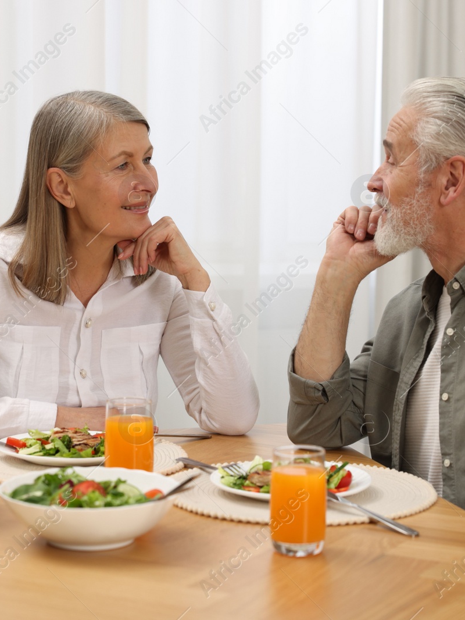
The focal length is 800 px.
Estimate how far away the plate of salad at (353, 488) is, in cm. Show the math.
Edges: (214, 485), (371, 478)
Real size ≈ 24.5 cm
Size in pixels = √((371 − 214)² + (485 − 478)²) = 157 px
Distance = focal length × real size / size in pixels = 800 × 24.5 / 157 = 124.8 cm
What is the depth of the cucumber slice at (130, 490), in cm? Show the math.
Edges: (115, 484), (144, 496)
Real size ≈ 4.2 cm
Size in pixels = √((144 − 115)² + (496 − 484)²) = 31 px
Distance = focal length × real size / size in pixels = 800 × 4.2 / 31 = 108.4 cm
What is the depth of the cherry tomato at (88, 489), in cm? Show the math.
Edges: (72, 490), (103, 488)
Real size ≈ 4.0 cm
Size in pixels = √((103 − 72)² + (490 − 488)²) = 31 px
Distance = focal length × real size / size in pixels = 800 × 4.0 / 31 = 103.2 cm
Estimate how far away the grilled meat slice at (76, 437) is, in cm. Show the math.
Edges: (52, 437), (103, 434)
Real size ≈ 9.3 cm
Size in pixels = √((103 − 52)² + (437 − 434)²) = 51 px
Distance = focal length × real size / size in pixels = 800 × 9.3 / 51 = 145.9 cm
